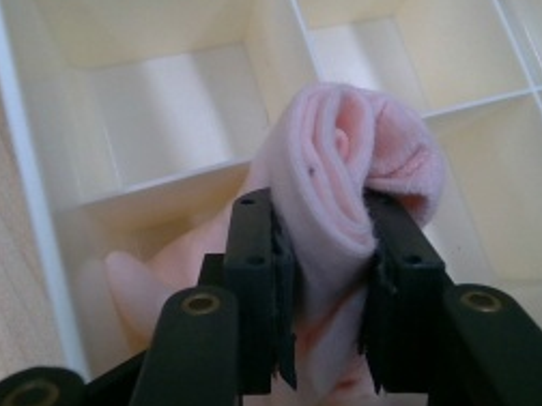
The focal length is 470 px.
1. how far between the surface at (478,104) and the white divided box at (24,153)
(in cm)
11.6 cm.
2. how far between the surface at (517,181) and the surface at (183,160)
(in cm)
11.0 cm.
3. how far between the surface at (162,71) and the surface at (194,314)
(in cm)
12.0 cm.
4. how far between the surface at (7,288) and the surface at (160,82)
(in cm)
8.2 cm.
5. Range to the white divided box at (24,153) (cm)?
7.4 cm.
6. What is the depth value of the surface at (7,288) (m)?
0.141 m.
